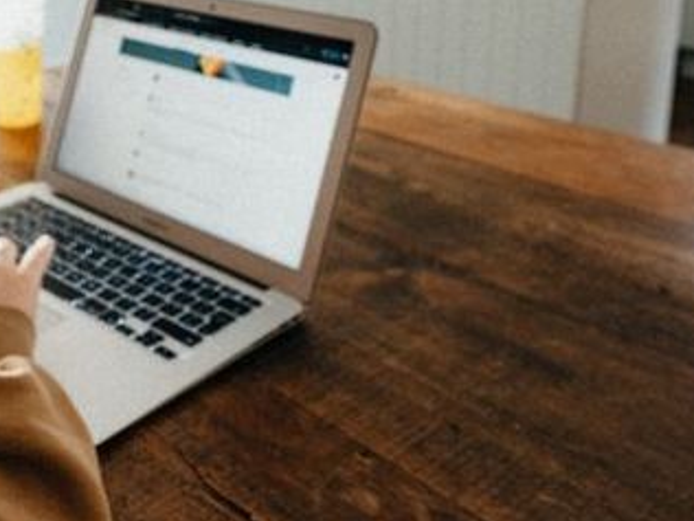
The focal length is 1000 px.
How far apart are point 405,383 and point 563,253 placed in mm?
277

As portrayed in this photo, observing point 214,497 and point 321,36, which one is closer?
point 214,497

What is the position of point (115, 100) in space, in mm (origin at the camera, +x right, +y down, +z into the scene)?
(-232, -161, 981)

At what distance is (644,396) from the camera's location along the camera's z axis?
0.76 m

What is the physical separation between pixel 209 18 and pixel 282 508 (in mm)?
492

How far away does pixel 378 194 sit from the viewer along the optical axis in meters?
1.09

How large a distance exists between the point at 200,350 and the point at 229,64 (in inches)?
11.4

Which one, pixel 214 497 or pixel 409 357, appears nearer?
pixel 214 497

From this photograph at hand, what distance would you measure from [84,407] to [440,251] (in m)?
0.40

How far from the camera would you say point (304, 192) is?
84 cm

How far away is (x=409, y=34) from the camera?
2669mm

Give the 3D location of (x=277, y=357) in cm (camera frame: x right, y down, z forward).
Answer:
(-6, 7, 77)

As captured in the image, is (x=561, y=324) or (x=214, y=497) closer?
(x=214, y=497)

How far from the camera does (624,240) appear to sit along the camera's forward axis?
39.4 inches

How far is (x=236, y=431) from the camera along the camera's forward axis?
68cm

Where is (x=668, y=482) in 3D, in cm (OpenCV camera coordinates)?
(18, 12, 67)

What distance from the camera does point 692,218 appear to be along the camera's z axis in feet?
3.48

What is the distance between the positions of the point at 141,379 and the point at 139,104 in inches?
13.7

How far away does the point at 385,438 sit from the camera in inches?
27.1

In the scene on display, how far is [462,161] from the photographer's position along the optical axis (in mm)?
1195

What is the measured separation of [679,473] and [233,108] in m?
0.44
